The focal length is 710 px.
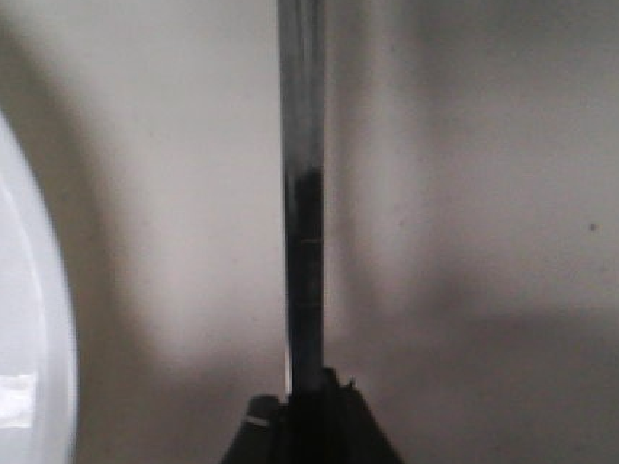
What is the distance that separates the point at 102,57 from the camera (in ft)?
0.46

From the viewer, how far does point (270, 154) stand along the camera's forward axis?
0.14 metres

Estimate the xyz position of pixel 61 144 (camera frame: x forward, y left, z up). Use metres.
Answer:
(0.141, 0.049, 0.017)

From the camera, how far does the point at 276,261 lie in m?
0.14

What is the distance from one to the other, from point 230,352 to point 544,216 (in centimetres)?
6.6

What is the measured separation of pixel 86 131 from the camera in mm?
141

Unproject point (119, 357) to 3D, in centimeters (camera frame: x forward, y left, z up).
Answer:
(14.0, 3.7, -2.5)

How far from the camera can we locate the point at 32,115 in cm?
14.1

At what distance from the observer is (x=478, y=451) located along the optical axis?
0.14 meters

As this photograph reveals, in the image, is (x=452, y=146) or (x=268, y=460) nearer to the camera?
(x=268, y=460)

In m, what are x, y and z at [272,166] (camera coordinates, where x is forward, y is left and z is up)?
(0.139, 0.007, 0.013)

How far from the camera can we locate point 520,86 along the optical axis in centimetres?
13.7

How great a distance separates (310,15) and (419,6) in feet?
0.11

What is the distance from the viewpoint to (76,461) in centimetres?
14.0

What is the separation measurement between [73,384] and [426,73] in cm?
8.7

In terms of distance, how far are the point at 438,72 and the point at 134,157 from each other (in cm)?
6.1

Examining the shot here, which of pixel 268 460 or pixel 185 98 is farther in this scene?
pixel 185 98

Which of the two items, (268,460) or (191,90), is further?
(191,90)

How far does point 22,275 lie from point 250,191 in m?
0.04

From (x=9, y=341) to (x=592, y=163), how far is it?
0.12m

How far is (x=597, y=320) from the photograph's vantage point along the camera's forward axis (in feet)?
0.45
